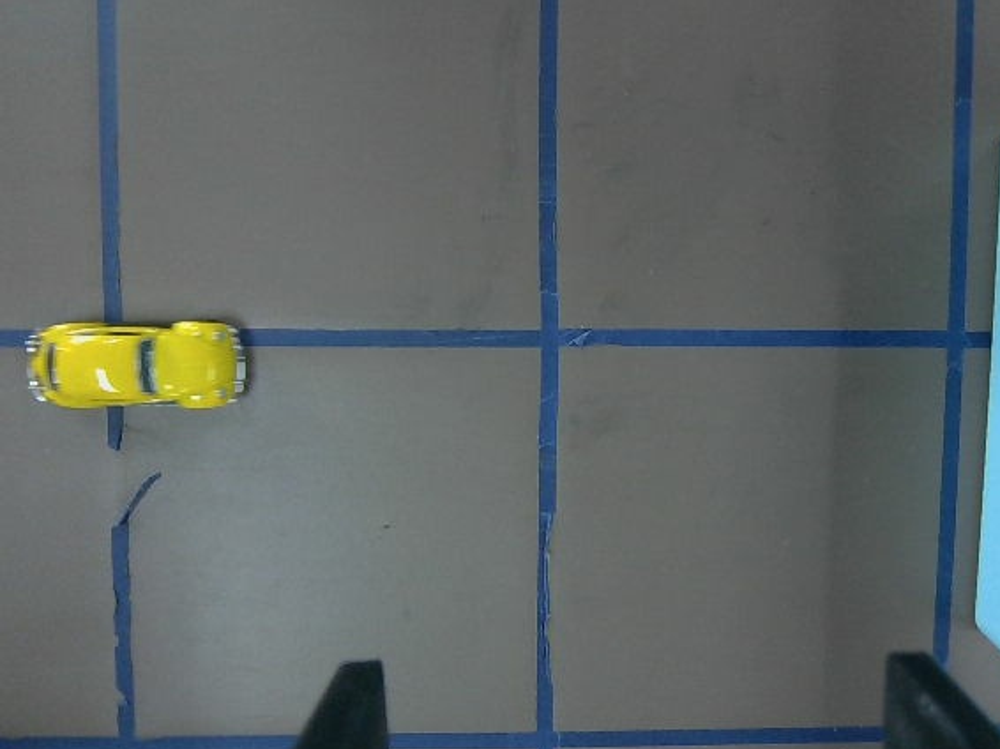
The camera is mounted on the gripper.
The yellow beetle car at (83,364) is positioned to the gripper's left.
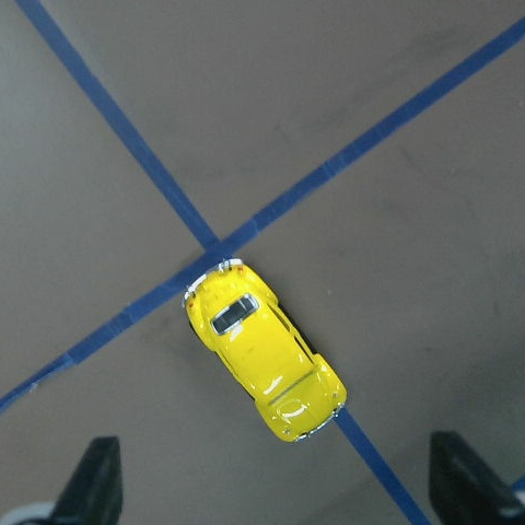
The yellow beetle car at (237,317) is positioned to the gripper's left.
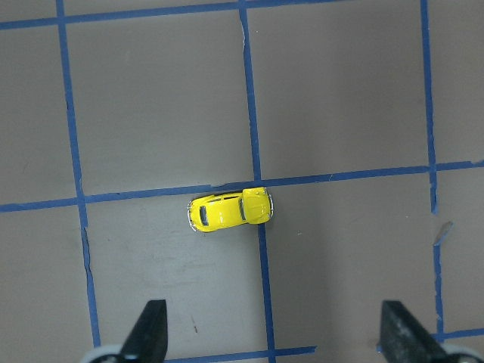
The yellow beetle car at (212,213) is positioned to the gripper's left.
